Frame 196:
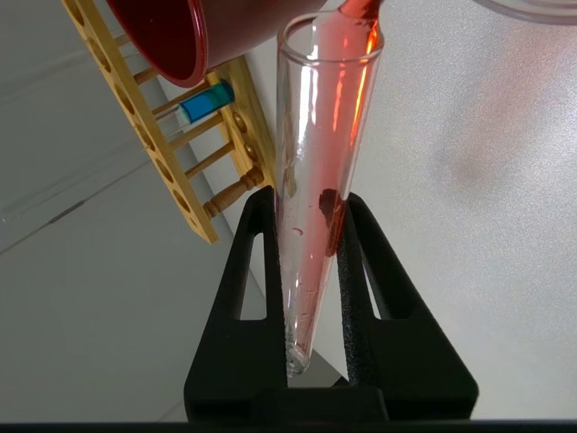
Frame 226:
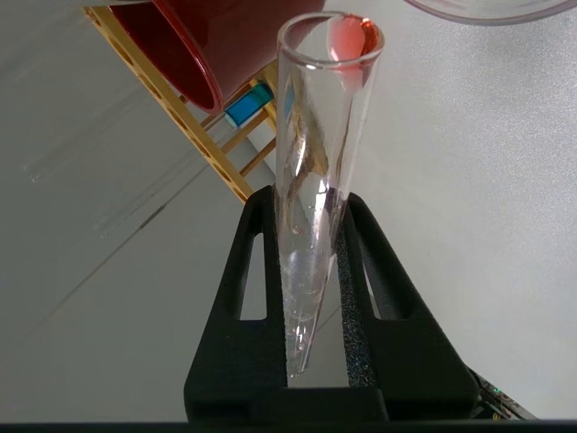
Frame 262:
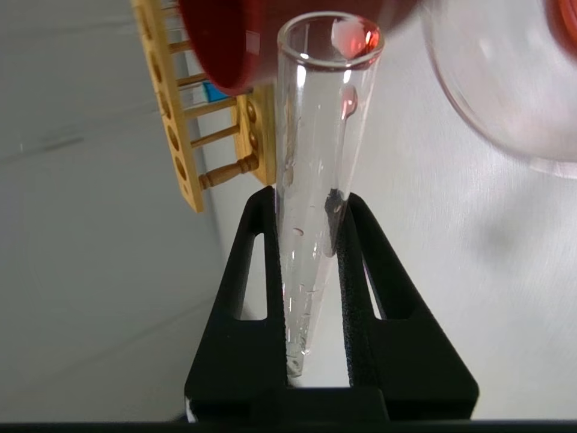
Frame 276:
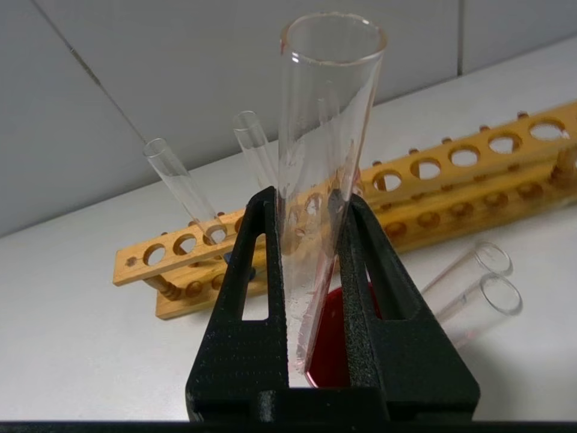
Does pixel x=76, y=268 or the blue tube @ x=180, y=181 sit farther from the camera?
pixel x=76, y=268

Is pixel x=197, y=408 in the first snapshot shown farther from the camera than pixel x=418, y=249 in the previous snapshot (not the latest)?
no

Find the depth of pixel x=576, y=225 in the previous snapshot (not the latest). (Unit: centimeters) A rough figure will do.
approx. 16 cm

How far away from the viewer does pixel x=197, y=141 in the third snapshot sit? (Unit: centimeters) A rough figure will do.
approx. 37 cm

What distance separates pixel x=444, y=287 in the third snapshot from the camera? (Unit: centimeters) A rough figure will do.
approx. 24 cm

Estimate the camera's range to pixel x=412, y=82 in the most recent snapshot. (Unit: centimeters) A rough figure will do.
approx. 50 cm

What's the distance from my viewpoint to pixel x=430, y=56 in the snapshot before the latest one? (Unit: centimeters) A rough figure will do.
approx. 19 cm

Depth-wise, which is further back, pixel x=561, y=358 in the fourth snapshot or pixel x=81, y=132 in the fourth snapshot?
pixel x=81, y=132 in the fourth snapshot

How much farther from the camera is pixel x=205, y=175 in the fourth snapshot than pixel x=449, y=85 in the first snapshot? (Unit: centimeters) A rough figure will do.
36 cm

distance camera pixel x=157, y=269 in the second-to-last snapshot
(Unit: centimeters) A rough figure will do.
approx. 69 cm

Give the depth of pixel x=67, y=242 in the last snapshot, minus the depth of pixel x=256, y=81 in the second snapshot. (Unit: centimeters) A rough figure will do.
21 cm

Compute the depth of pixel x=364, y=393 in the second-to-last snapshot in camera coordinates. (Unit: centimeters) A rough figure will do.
approx. 6 cm

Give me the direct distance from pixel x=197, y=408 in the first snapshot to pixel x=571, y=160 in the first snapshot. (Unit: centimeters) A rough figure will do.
approx. 16 cm

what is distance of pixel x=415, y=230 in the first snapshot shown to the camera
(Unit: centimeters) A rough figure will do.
approx. 25 cm

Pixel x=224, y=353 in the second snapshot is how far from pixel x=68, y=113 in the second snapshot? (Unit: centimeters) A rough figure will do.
approx. 47 cm

